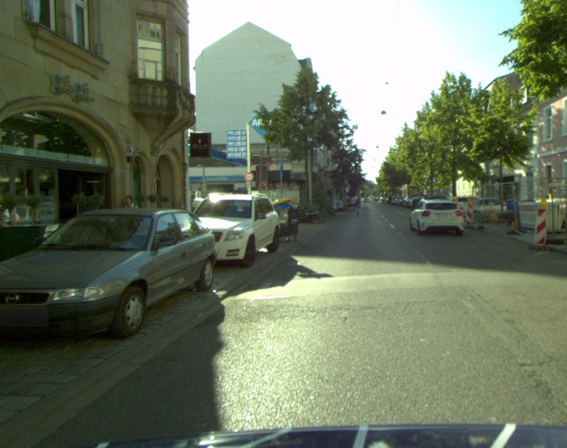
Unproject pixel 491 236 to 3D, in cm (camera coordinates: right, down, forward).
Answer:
(803, 48, 1542)

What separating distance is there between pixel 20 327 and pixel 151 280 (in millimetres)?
1399

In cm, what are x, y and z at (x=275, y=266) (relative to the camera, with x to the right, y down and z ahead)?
(-6, 109, 1148)

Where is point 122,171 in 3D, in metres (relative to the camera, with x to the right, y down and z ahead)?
(-4.47, -1.55, 13.72)

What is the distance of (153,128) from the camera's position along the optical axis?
14746 millimetres

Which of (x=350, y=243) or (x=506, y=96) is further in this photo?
(x=506, y=96)

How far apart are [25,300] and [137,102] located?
34.6 ft

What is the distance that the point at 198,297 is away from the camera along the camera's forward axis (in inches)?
299

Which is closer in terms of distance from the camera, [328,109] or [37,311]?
[37,311]

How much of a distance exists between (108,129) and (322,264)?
276 inches

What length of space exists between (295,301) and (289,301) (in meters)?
0.13

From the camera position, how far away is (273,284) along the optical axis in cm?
902

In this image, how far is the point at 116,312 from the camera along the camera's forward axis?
199 inches

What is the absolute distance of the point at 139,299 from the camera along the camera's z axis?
5.56 m

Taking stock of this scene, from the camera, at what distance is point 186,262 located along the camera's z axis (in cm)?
681

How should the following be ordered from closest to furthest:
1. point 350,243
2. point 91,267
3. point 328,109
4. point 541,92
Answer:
point 91,267 < point 541,92 < point 350,243 < point 328,109

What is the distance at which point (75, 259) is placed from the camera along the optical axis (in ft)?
22.4

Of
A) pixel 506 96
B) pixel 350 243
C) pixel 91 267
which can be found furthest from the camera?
pixel 506 96

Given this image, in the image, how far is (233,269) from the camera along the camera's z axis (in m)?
10.5

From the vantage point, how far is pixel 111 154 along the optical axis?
13.4 meters

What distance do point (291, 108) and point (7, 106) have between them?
1805 centimetres

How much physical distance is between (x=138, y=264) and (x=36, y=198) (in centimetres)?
431
